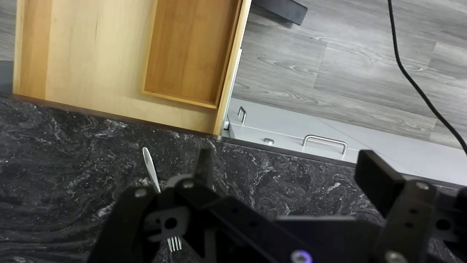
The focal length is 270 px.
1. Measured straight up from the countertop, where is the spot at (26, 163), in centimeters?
It's 0.0 centimeters up.
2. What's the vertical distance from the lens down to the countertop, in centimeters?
The camera is at 44.8 centimeters.
